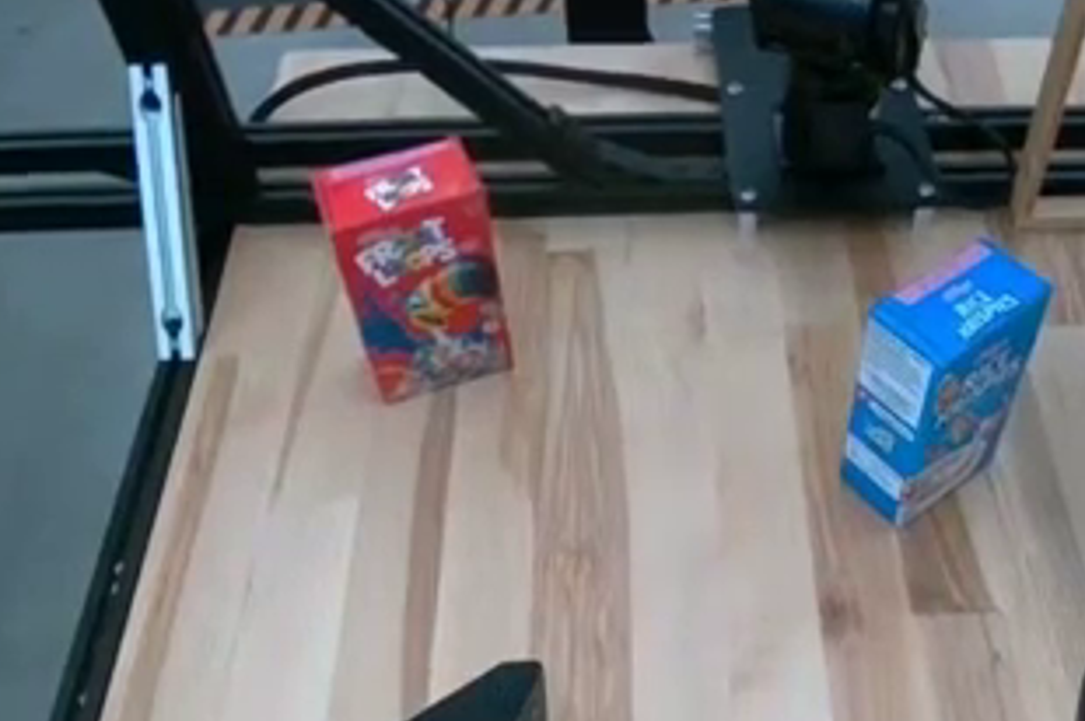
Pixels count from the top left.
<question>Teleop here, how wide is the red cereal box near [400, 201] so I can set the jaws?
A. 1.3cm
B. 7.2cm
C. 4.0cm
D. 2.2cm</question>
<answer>B.</answer>
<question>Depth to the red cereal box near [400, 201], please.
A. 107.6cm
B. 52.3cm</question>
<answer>B.</answer>
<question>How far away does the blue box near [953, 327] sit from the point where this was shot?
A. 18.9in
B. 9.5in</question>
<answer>A.</answer>
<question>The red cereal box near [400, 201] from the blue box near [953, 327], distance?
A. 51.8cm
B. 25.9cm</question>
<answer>B.</answer>
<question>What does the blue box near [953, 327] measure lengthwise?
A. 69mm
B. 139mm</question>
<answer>B.</answer>
